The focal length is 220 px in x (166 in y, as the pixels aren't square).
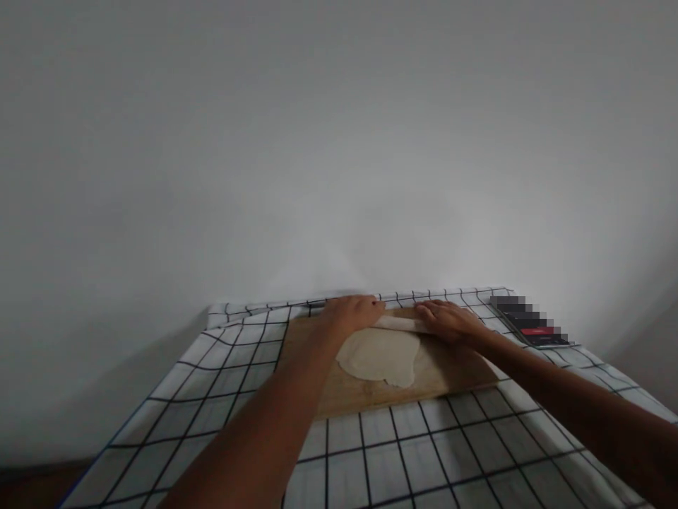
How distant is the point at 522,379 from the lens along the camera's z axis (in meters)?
0.223

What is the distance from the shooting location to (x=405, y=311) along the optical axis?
1.422 feet

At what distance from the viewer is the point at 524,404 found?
9.56 inches

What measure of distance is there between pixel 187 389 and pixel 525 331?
1.746ft

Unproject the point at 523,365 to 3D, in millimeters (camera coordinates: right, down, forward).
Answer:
(220, 178, 227)

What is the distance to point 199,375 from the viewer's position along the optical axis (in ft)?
1.148

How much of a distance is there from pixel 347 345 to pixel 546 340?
1.144 ft

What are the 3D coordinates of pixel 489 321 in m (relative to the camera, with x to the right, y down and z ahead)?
(0.299, 0.179, 0.393)

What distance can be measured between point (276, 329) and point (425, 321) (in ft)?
0.870

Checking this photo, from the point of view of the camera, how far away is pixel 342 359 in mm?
332

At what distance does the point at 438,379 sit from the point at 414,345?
0.233 ft

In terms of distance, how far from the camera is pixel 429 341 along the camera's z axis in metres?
0.339

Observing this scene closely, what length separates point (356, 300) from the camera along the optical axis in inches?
15.81

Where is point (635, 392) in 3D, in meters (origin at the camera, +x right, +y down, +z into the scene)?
(0.397, 0.250, 0.221)

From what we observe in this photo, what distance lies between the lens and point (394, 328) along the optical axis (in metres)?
0.366

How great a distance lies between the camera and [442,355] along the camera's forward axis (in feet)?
1.038
